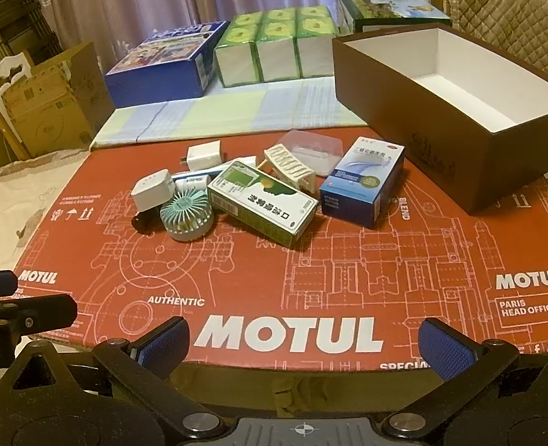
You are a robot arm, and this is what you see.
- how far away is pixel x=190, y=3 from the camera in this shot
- Roughly 56.8in.
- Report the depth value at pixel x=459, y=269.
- Roughly 12.7in.
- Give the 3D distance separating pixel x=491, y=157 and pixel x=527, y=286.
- Roughly 5.5in.
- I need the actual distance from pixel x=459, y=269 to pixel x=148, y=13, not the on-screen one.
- Roughly 72.4in.
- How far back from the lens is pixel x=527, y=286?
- Roughly 11.4in.
